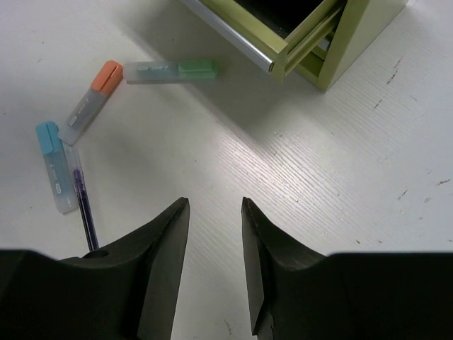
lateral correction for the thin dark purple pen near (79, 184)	left
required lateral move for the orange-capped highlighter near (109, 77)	left
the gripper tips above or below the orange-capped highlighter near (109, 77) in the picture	below
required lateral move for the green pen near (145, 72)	left
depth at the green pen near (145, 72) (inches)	13.4
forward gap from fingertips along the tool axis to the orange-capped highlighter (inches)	8.9
